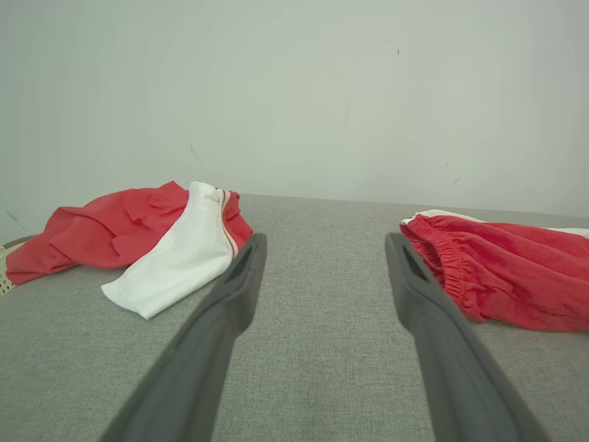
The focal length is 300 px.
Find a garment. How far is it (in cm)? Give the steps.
Location: (192, 255)
Edge pixels: (133, 311), (237, 194)
Apparent size = √((237 - 133)² + (311 - 194)²) = 157 px
True size ≈ 13.6 cm
Depth = focal length × true size / apparent size = 300 × 13.6 / 157 = 26.0 cm
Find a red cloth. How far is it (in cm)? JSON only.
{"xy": [531, 277], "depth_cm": 23.8}
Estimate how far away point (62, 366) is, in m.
0.197
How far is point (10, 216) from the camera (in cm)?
65.0
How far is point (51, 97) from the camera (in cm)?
56.3
